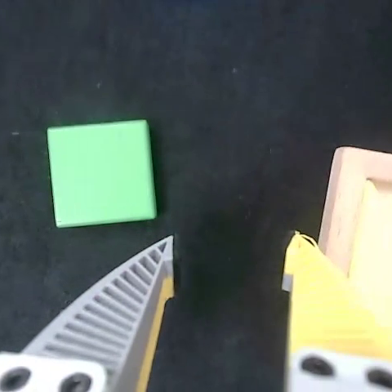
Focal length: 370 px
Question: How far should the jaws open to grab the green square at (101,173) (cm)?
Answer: 3.5

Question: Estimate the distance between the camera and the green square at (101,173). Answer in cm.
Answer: 13.1

